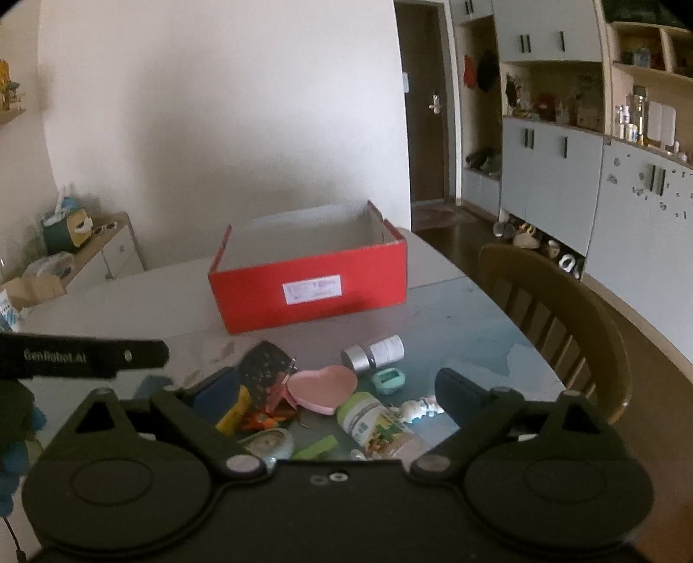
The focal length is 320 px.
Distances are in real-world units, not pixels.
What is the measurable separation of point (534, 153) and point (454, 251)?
94.5 cm

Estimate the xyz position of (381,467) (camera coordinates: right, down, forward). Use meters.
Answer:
(0.009, 0.036, 0.061)

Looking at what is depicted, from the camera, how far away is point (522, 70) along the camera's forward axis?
1.704 meters

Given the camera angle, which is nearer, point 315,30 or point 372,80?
point 315,30

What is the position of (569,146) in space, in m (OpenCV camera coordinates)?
(1.395, -0.904, 1.430)

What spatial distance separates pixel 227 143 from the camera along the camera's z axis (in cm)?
111.2

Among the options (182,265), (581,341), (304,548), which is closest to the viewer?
(304,548)

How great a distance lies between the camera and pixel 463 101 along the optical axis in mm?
2375

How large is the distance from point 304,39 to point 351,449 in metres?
1.322

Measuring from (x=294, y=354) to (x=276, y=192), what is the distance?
1007mm

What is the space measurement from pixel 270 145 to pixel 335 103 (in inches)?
12.17

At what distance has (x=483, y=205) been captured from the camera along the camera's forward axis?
101.42 inches

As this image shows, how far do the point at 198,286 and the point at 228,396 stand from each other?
532 mm

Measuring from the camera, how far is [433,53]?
88.41 inches

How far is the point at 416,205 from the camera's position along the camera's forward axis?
9.708 feet

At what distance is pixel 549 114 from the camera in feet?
5.656

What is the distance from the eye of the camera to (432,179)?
2917mm

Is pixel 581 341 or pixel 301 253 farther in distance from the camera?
pixel 301 253

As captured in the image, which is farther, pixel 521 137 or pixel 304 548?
pixel 521 137

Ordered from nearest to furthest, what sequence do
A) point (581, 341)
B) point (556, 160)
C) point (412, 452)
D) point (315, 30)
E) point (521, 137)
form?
point (412, 452) → point (581, 341) → point (315, 30) → point (556, 160) → point (521, 137)

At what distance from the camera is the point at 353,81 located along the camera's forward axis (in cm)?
108.1

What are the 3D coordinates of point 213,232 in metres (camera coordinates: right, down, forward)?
(-0.536, -0.268, 1.283)

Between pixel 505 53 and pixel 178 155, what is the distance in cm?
223.7
